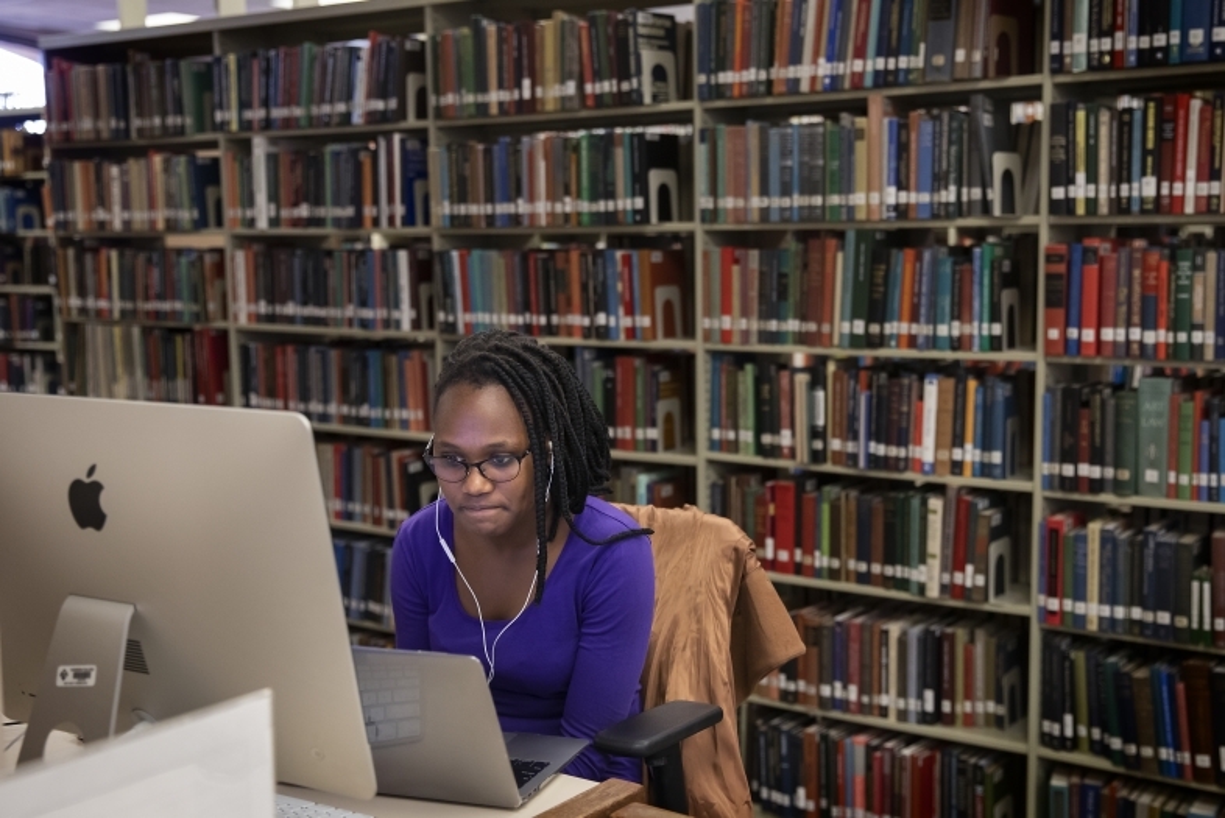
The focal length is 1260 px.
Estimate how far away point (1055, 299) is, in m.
2.916
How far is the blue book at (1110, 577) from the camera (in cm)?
292.8
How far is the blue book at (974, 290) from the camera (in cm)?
302.7
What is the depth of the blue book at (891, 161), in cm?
309.6
